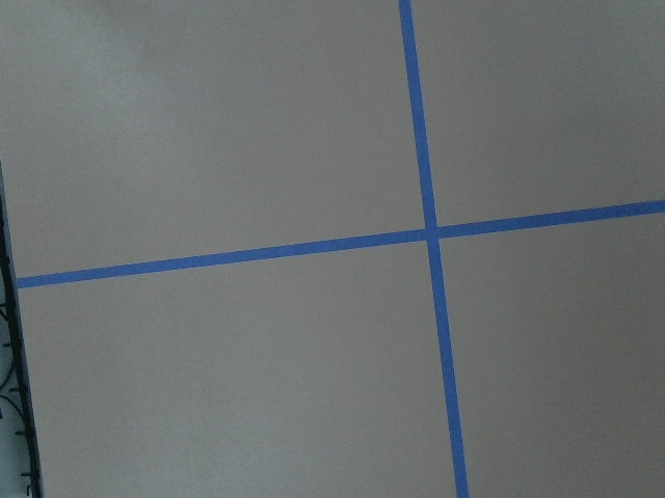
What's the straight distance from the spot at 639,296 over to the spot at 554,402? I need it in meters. 0.110 meters
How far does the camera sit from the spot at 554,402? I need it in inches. 15.8 inches
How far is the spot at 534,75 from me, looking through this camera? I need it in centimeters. 39.6 centimeters
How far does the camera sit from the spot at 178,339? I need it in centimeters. 44.4 centimeters
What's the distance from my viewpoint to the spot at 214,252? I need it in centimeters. 43.7 centimeters
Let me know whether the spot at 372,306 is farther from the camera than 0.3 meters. Yes
